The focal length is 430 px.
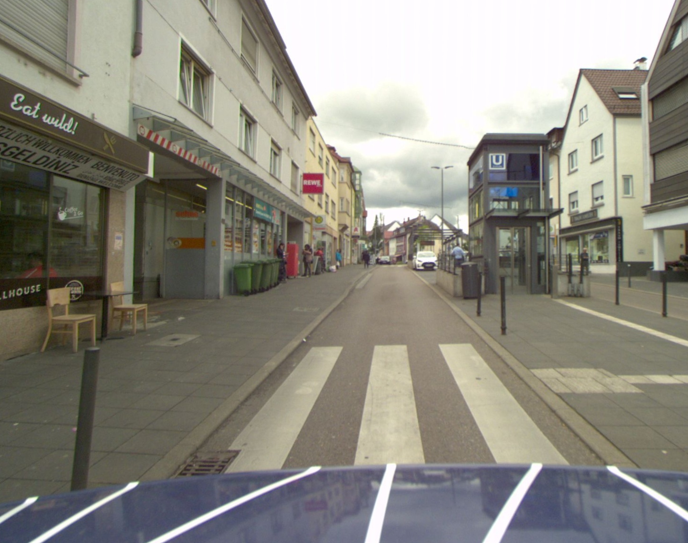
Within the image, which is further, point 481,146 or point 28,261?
point 481,146

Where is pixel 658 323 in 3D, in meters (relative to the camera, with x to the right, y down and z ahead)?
(6.89, 1.13, 8.69)

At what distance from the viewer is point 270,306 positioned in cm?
1228

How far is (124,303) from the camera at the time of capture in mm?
8222

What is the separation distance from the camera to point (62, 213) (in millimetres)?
7655

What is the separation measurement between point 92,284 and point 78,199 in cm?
142

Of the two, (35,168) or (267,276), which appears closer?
(35,168)

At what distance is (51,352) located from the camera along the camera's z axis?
6.61 m

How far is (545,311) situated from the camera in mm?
10258

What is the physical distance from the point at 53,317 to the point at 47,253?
180 cm

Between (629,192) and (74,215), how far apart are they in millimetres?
25833

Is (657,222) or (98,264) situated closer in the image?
(98,264)

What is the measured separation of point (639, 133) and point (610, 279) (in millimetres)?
8536

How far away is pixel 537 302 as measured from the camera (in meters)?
11.7

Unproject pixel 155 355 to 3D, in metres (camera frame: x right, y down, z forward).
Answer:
(-2.71, 1.22, 6.81)

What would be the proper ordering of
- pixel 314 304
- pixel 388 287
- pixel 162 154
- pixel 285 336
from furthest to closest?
1. pixel 388 287
2. pixel 314 304
3. pixel 162 154
4. pixel 285 336

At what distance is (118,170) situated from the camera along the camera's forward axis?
694 centimetres

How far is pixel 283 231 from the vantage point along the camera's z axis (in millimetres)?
19631

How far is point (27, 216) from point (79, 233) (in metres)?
0.82

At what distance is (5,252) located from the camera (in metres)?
7.65

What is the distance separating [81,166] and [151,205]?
20.2 feet

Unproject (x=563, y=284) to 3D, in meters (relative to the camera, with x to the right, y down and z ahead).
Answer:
(6.61, 0.37, 12.20)

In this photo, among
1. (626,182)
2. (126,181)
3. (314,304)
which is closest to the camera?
(126,181)
